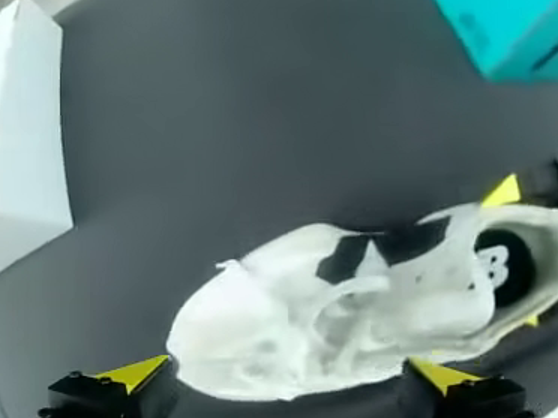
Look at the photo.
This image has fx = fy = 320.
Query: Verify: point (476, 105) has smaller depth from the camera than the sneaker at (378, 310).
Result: No
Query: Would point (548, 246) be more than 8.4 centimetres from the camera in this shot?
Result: Yes
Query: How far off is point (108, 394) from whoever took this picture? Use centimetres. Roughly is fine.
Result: 6 centimetres
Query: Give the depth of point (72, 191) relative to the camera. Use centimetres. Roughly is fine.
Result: 26 centimetres
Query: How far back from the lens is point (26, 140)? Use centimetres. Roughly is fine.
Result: 21 centimetres
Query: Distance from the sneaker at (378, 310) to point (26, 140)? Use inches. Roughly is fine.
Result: 12 inches
